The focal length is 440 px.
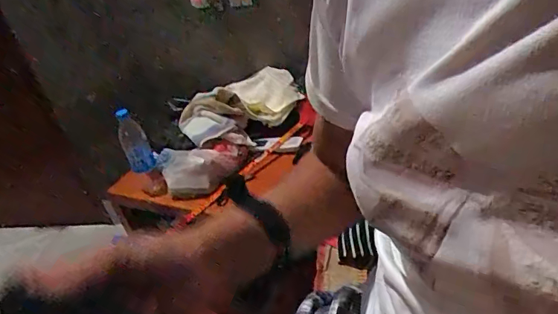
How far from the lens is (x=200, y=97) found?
4.137 ft

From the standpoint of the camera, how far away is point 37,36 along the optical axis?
0.923 meters

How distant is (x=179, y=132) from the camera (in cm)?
126.0

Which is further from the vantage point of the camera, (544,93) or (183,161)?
(183,161)

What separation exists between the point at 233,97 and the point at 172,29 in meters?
0.302

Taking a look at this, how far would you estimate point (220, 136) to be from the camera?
114.0cm

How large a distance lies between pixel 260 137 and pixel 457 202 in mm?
1012

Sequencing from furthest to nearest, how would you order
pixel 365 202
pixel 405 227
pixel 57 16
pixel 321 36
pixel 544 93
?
pixel 57 16 → pixel 321 36 → pixel 365 202 → pixel 405 227 → pixel 544 93

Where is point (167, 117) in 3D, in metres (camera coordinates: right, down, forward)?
(-0.315, -0.110, 1.238)

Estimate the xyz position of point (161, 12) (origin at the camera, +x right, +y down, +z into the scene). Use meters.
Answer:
(-0.341, -0.418, 1.271)

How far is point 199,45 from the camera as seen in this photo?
4.388ft

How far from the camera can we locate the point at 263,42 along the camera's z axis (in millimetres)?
1336

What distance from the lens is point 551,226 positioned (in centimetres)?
16.7

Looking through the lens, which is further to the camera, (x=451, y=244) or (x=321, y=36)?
(x=321, y=36)

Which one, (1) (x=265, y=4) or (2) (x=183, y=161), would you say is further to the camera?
(1) (x=265, y=4)

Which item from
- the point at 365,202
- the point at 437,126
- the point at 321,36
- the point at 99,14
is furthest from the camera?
the point at 99,14

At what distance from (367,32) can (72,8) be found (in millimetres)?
1063

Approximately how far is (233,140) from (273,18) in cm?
42.4

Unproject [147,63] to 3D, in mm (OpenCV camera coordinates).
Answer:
(-369, -262, 1236)

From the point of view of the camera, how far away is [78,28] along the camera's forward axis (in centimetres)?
109.8

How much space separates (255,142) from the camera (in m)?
1.181

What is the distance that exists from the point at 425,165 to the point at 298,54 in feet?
3.757

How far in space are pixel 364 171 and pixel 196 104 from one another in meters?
1.052
